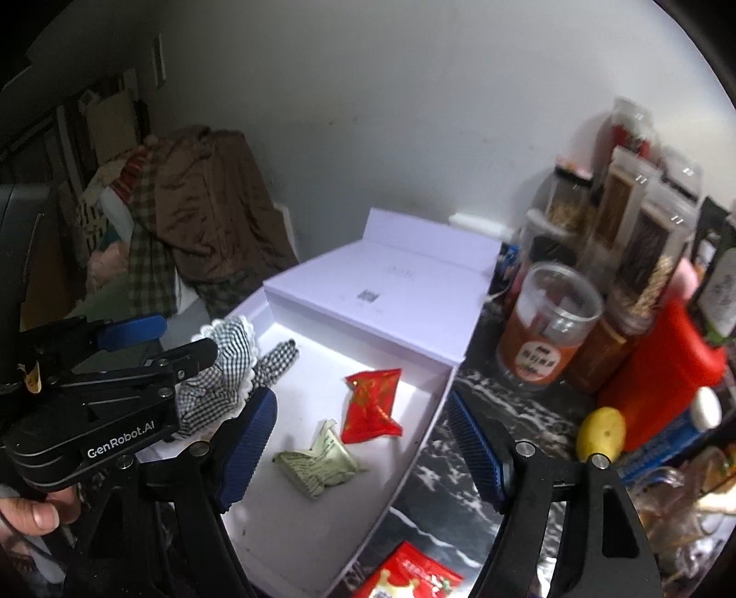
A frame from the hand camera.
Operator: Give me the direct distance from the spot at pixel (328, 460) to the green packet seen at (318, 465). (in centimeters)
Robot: 1.0 centimeters
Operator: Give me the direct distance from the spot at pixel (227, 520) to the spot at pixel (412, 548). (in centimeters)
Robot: 15.2 centimeters
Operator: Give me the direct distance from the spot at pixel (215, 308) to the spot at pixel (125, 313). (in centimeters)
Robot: 39.8 centimeters
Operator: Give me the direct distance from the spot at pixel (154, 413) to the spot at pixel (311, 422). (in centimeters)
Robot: 17.5 centimeters
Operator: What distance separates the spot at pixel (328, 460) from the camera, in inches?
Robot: 8.2 inches
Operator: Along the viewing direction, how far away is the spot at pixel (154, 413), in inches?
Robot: 3.4 inches
